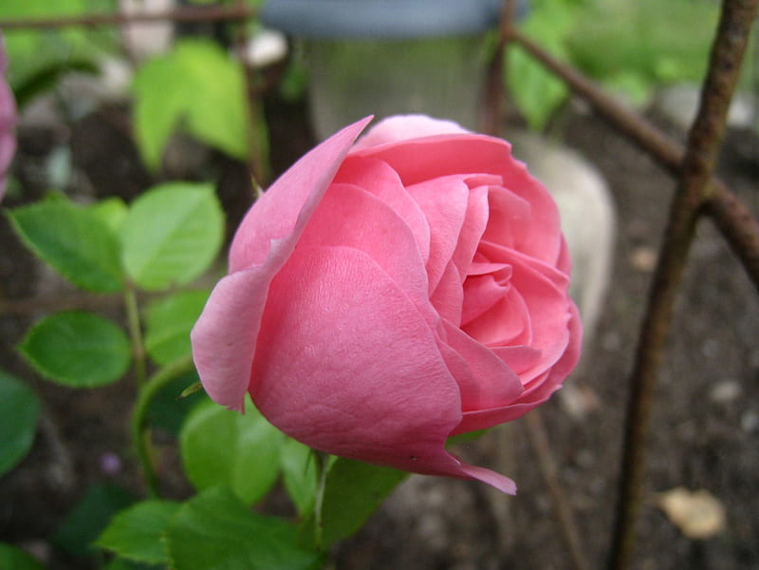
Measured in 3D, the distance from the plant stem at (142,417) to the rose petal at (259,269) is 7.8 cm.
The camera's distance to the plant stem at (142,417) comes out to 19.2 cm.
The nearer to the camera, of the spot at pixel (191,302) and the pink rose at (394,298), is the pink rose at (394,298).
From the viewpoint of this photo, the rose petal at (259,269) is 13.0 cm away.
